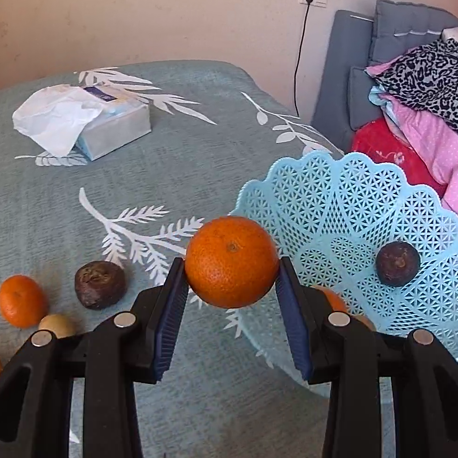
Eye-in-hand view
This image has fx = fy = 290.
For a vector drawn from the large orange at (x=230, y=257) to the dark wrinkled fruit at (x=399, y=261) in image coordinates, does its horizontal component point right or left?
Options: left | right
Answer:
right
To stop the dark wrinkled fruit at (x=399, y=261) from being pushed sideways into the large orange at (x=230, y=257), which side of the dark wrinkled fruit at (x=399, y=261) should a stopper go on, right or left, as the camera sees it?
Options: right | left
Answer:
left
